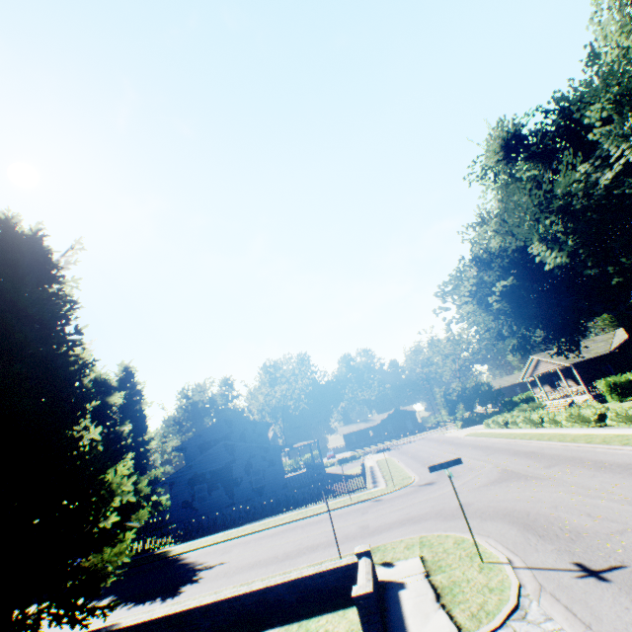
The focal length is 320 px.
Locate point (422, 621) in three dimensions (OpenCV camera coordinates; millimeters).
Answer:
(2232, 6427, 6645)

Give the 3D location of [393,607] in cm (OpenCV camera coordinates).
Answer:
(182, 686, 743)

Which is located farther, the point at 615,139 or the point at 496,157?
the point at 496,157

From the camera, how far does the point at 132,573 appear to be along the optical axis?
19.0 m

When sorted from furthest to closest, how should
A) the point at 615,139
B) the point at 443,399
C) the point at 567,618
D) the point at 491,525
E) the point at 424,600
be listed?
the point at 443,399 → the point at 615,139 → the point at 491,525 → the point at 424,600 → the point at 567,618

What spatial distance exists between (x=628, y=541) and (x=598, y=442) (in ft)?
39.7

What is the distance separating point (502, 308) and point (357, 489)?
16.6 m

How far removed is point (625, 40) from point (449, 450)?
31.2 meters

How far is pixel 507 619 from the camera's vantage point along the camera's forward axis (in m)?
6.05

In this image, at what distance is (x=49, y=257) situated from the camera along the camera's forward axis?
13.2m

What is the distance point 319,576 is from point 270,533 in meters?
11.5

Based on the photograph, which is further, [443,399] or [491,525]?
[443,399]

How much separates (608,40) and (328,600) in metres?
28.4

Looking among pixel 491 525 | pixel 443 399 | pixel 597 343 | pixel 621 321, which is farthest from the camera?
pixel 443 399

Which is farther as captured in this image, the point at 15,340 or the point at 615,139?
the point at 615,139

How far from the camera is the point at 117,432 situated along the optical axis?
91.5 ft

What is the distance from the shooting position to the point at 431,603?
716cm

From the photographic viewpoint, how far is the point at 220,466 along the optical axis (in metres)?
29.6

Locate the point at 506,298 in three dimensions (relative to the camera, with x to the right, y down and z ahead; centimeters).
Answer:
(1307, -119, 2173)

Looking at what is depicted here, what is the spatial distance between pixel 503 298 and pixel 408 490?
15302mm

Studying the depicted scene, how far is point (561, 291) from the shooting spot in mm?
20109

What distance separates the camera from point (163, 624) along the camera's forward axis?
9086 millimetres

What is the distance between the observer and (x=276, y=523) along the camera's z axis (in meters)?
20.4
